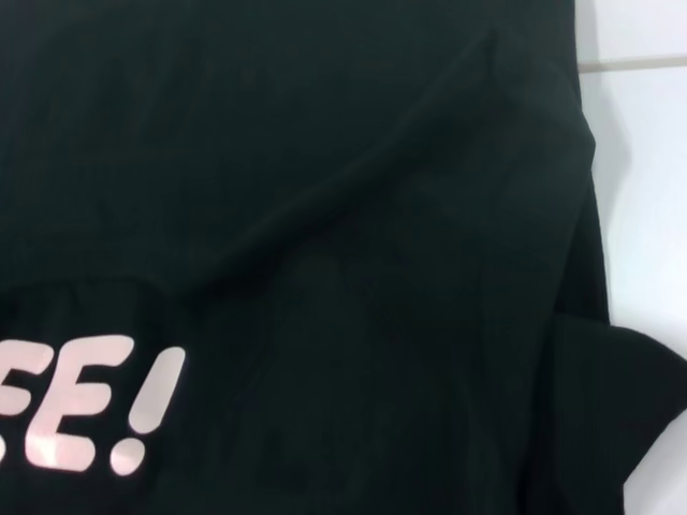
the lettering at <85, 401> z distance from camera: 25.1 centimetres
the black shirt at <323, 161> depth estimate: 29.3 centimetres
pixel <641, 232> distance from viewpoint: 23.7 centimetres
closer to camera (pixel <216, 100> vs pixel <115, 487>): pixel <115, 487>
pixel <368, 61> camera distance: 32.2 centimetres
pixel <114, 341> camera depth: 26.4 centimetres
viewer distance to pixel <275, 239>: 27.4 centimetres
